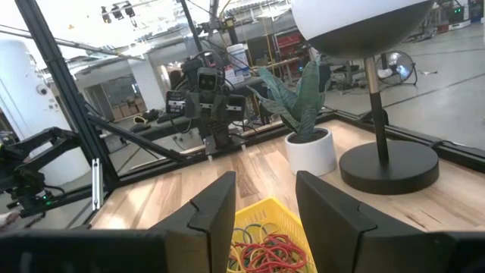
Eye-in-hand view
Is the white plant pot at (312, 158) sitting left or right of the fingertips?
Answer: right
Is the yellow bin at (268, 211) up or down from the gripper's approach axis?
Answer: down
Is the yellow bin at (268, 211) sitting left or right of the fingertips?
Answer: right
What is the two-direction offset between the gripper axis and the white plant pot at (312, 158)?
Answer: right 12.3 cm; down 14.9 cm
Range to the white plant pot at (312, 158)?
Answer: 48.2 cm
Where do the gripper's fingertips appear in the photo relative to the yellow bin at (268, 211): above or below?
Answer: above
